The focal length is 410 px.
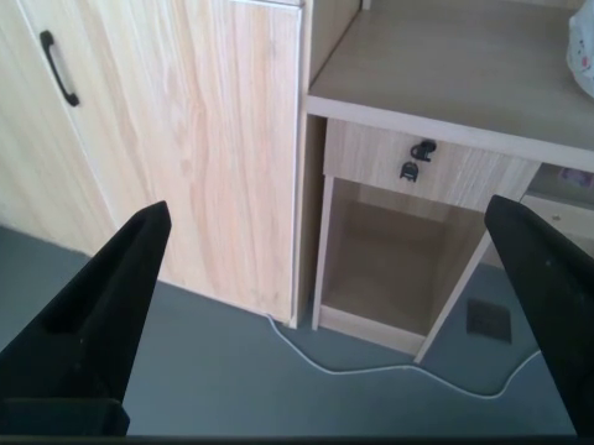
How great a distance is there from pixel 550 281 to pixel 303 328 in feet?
3.14

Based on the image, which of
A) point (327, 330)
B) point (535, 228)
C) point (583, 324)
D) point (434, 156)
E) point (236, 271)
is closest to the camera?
point (583, 324)

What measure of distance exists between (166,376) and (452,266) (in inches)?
27.08

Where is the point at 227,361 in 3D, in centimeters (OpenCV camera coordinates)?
(-16.7, 33.7, 95.7)

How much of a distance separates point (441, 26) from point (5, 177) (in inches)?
37.31

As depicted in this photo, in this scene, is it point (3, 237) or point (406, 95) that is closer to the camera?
point (406, 95)

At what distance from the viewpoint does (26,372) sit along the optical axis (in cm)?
7.1

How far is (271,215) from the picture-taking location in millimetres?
705

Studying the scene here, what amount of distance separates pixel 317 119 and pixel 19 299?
0.93m

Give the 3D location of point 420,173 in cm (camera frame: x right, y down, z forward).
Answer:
(17.4, -6.8, 57.1)

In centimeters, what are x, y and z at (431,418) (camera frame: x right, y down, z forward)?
(30.4, 44.4, 89.9)

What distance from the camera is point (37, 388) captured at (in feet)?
0.23

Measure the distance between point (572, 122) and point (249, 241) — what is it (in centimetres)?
53.7

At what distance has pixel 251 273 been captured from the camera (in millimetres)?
853

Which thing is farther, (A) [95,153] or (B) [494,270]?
(B) [494,270]

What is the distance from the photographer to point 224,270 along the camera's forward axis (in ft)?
2.86

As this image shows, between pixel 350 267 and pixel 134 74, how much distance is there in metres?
0.66

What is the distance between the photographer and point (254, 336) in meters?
1.00

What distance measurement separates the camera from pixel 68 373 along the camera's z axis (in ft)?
0.24

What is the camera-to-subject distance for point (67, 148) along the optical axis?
73.8 cm

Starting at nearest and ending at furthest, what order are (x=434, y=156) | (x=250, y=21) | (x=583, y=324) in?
(x=583, y=324)
(x=250, y=21)
(x=434, y=156)

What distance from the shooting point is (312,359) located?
0.97 m
